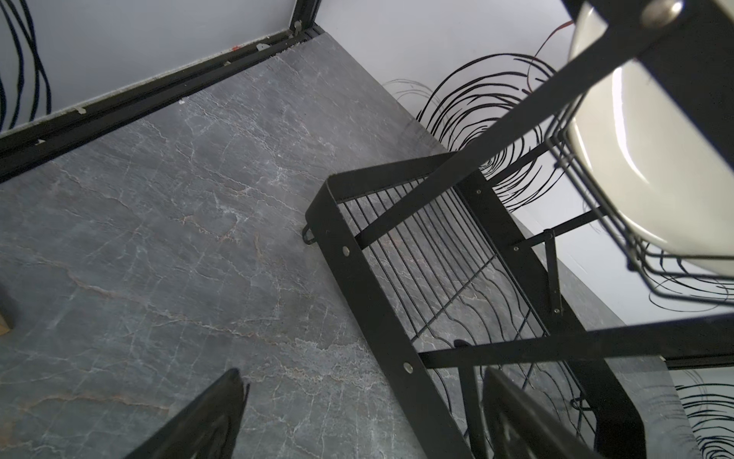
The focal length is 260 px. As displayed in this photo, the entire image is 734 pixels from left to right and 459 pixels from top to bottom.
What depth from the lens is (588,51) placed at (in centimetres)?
8.9

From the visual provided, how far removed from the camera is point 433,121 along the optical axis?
541 millimetres

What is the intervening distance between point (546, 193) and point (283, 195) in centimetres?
56.3

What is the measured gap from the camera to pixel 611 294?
0.647m

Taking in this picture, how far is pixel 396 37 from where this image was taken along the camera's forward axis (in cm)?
47.3

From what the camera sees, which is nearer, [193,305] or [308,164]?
[193,305]

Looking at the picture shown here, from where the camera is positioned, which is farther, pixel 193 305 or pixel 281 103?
pixel 281 103

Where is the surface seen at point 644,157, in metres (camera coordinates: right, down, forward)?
(0.153, -0.039, 0.140)

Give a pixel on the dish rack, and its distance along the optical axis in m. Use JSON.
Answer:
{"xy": [377, 285], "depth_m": 0.195}

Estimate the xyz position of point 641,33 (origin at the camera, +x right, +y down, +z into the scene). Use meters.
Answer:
(0.086, -0.058, 0.080)

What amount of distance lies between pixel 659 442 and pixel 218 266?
0.788 meters

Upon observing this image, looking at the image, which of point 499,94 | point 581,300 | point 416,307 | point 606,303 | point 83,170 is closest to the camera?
point 83,170

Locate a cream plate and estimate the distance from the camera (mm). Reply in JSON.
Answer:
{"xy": [643, 158], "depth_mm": 140}

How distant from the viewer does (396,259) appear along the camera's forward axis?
31.3cm

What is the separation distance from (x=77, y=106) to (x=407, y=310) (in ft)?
1.218

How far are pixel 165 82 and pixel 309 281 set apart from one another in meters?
0.272

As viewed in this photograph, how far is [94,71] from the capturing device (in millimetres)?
238

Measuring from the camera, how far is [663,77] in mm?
81

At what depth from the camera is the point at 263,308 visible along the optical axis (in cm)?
21.2
